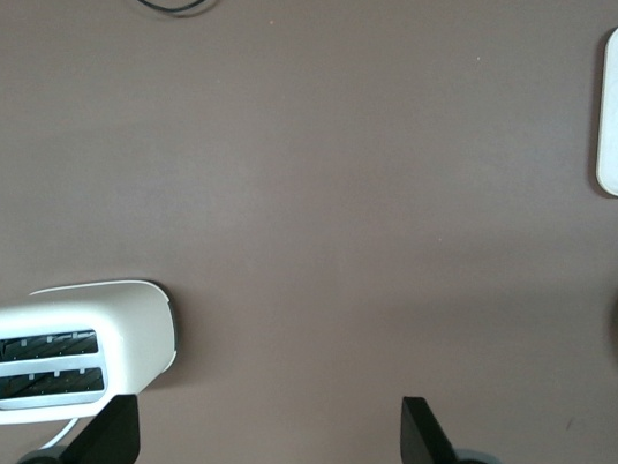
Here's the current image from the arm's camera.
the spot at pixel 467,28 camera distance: 23.7 inches
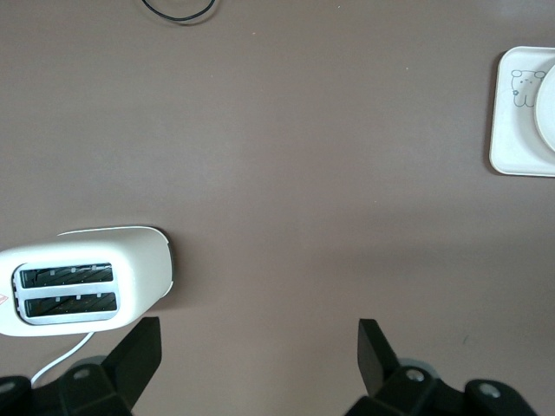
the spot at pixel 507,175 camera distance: 23.9 inches
